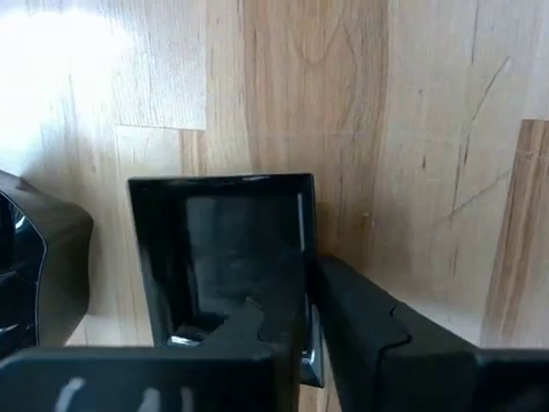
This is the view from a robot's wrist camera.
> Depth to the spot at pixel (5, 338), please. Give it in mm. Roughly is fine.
151 mm
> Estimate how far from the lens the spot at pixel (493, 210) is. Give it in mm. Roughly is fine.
91 mm
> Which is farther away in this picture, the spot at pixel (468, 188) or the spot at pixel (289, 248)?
the spot at pixel (289, 248)
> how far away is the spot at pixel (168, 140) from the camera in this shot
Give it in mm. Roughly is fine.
130 mm
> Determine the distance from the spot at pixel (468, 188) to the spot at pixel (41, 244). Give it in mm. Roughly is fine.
141 mm
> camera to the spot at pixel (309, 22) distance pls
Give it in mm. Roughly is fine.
101 mm
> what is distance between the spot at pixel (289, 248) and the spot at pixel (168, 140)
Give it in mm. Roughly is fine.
57 mm
